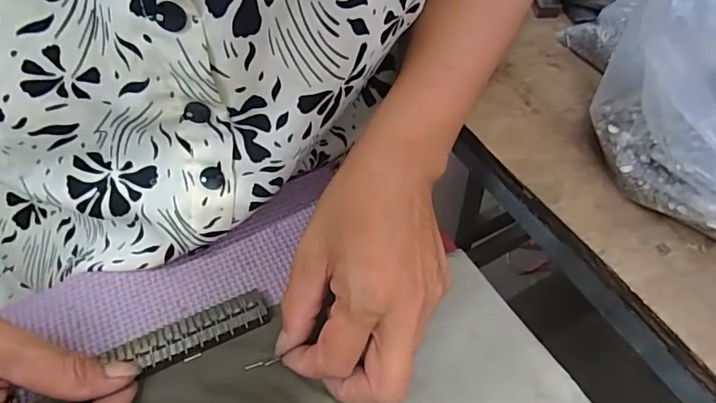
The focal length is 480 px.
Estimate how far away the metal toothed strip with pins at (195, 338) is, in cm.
25.1
